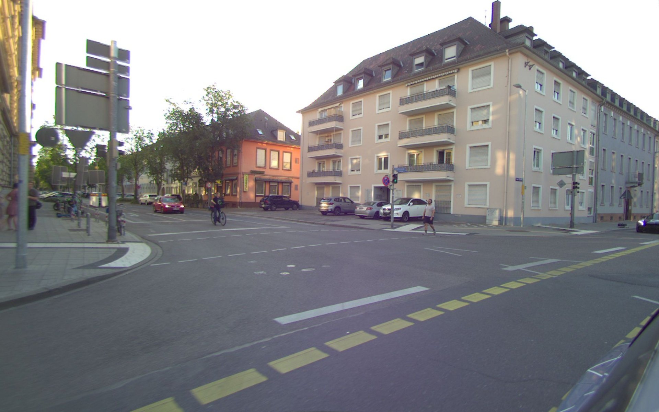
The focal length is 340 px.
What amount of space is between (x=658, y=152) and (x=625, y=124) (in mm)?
14241

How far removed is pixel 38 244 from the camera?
9704 millimetres

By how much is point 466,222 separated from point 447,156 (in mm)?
6307

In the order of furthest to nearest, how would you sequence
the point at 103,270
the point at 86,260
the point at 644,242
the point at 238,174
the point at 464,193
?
the point at 238,174 > the point at 464,193 > the point at 644,242 > the point at 86,260 > the point at 103,270

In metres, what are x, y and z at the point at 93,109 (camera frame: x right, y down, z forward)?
(-7.44, -2.86, 10.96)

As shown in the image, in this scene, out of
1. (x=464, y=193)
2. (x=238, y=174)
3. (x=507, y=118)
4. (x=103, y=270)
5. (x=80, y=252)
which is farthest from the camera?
(x=238, y=174)

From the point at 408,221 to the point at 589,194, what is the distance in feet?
62.4

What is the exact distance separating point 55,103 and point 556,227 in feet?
84.4

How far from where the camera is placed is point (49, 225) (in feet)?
48.8

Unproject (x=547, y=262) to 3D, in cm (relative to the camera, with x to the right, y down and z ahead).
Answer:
(580, 150, 887)

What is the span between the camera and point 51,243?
32.7 ft

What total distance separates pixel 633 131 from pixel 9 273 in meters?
52.1

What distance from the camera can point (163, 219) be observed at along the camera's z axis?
22458 millimetres

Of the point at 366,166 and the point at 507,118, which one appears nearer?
the point at 507,118

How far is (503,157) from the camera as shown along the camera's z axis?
22725 mm

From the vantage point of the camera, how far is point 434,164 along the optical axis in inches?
997

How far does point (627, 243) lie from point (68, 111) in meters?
21.1

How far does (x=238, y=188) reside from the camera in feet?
136

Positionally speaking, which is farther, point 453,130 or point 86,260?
point 453,130

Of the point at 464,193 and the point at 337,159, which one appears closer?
the point at 464,193

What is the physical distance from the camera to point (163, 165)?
2103 inches

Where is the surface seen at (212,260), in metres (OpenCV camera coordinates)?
(-2.87, 1.43, 8.66)

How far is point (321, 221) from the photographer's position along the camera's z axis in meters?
24.1
